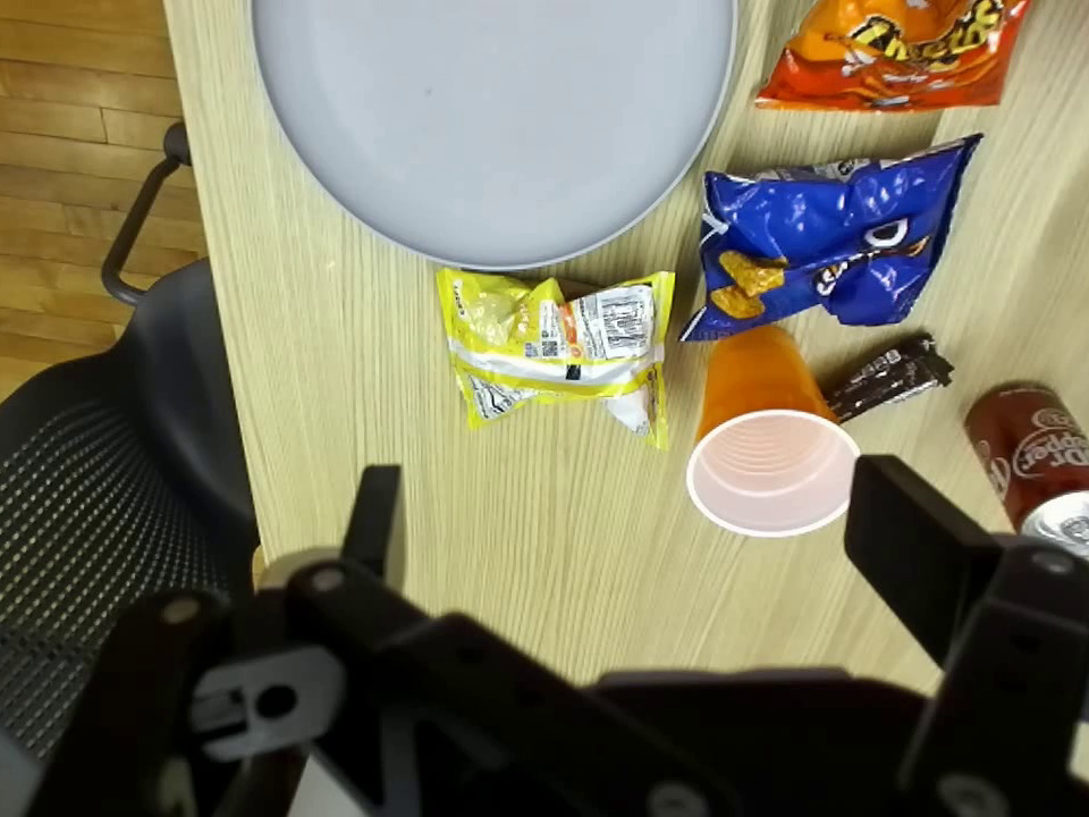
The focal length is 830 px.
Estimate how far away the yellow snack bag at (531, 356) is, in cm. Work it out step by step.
Physical size ≈ 13.7 cm
Opposite edges: (450, 355), (662, 359)
Size in the image = sqrt((662 - 450)^2 + (359 - 355)^2) = 212 px
Distance from the camera = focal length * physical size / size in the image = 830 * 13.7 / 212 = 53.6 cm
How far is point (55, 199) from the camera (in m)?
1.652
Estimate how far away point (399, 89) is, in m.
0.484
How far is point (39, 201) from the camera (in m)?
1.662
